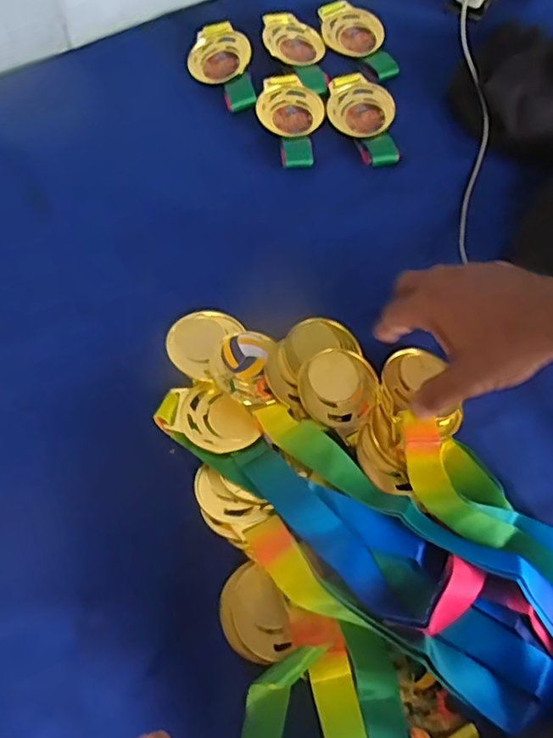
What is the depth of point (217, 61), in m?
0.563
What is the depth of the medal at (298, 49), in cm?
58.7
